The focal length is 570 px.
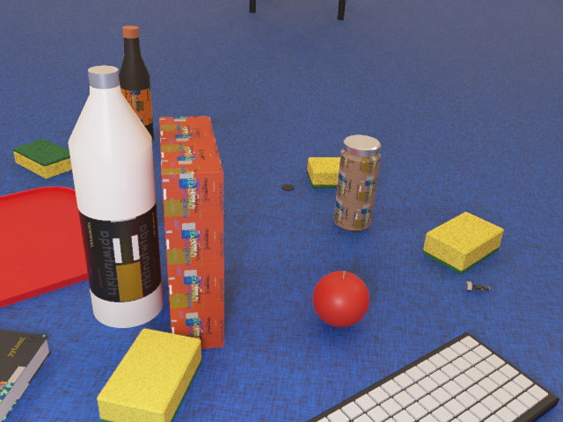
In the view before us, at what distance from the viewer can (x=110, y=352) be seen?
67.8 centimetres

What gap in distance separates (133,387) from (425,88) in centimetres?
131.8

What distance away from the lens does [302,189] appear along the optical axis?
1.06m

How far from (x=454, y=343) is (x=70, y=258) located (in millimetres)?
542

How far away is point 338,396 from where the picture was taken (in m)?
0.63

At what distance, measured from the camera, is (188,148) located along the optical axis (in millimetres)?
623

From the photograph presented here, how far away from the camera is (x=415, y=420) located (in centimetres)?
59.2

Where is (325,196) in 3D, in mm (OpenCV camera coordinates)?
(79, -26, 1042)

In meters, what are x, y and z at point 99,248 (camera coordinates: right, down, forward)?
(-0.207, 0.043, 0.660)

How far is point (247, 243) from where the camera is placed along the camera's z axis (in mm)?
894

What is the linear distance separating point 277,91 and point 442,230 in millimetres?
804

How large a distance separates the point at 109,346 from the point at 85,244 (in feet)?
0.41

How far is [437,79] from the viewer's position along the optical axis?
1734 millimetres

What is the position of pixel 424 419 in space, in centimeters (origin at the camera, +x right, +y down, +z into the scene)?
(14.8, 21.6, 59.0)

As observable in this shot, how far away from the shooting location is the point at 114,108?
60.3cm

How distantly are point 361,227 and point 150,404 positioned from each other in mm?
475

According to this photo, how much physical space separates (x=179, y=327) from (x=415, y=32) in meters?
1.95

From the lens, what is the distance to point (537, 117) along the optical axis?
1479 mm
